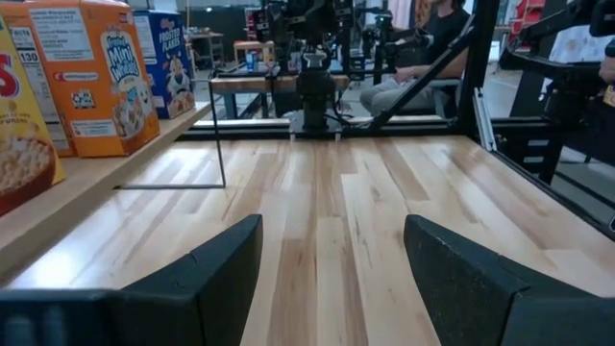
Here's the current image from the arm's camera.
Aligning the fingers with the blue cereal box at 159,24, as seen in the wrist camera, takes a vertical move of ninety-seven millimetres up.
To face the orange box at 39,80 head-on, the hand should translate two hundred twenty millimetres to the left and forty-three millimetres up.
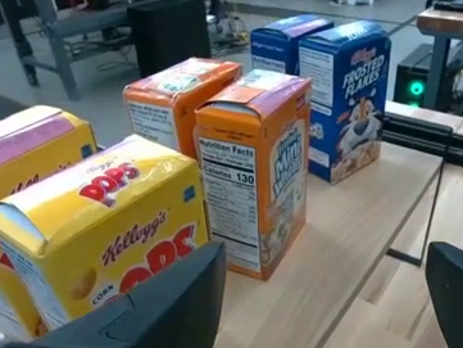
Aligning the fingers with the orange box at 164,98, as seen in the wrist camera, takes a vertical move of twenty-three millimetres up.
To face the blue cereal box at 346,52 head-on, the hand should translate thirty millimetres to the right and forty-six millimetres up.
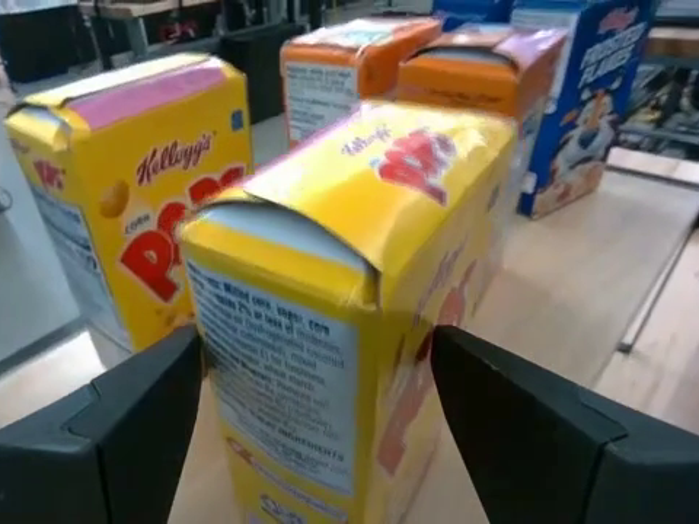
Aligning the fingers with the blue cereal box at 606,24, as seen in the wrist camera, takes a vertical move of ninety-one millimetres up.
To face the orange box at 341,60 head-on, the hand should translate thirteen millimetres to the right and sixty-eight millimetres up.
